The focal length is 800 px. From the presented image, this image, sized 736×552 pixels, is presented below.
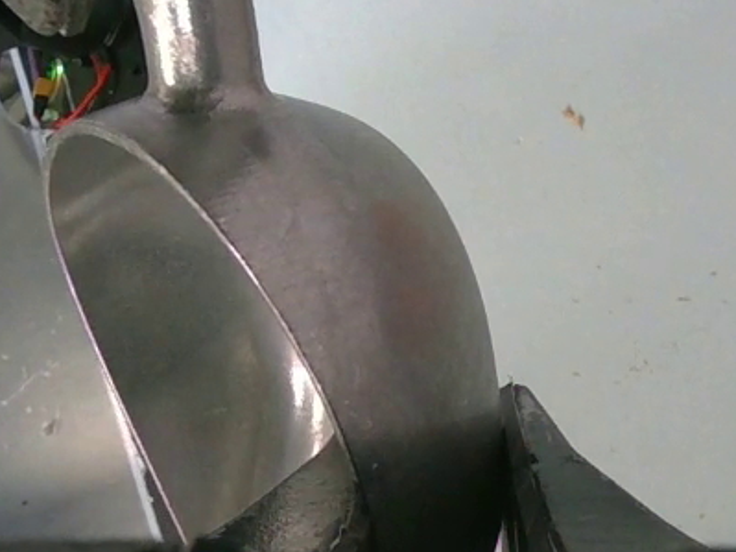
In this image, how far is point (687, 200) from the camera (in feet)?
1.156

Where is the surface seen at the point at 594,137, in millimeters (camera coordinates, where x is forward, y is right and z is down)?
(372, 109, -66)

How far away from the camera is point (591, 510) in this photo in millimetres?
83

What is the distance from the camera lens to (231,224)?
9.0cm

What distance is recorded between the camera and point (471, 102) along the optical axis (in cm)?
40.3

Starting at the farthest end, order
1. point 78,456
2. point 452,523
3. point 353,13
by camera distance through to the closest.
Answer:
point 78,456, point 353,13, point 452,523

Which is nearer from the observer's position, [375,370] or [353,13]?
[375,370]

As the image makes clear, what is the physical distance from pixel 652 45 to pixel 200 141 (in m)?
0.318

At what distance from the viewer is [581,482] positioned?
0.302 ft

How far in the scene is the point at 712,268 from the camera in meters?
0.347

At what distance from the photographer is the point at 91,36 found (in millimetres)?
488

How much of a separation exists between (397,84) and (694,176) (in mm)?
161

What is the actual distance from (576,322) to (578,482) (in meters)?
0.297

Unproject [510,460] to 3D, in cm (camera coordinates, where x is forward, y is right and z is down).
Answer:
(10.2, 1.9, 2.4)

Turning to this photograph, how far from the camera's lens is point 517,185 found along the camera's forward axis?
0.392 metres

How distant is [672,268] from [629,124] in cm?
7.0

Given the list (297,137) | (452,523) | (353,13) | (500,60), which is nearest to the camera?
(452,523)

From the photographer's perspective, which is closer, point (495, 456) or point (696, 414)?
point (495, 456)

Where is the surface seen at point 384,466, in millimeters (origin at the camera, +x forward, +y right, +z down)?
(91, 2, 22)

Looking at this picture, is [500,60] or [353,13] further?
[353,13]

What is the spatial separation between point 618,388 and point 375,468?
12.02 inches

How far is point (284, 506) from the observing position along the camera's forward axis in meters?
0.088

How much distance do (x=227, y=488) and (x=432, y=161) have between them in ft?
0.893
